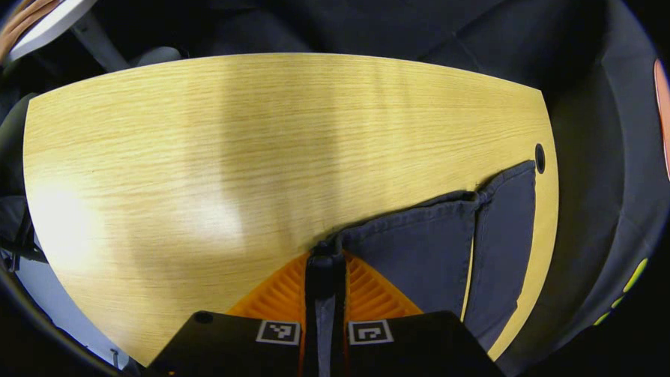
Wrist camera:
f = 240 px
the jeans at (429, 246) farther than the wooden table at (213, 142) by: 52 millimeters.
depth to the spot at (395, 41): 539 millimeters.
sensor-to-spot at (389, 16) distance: 462 millimeters.
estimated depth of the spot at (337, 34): 566 millimeters.
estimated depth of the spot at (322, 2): 463 millimeters.
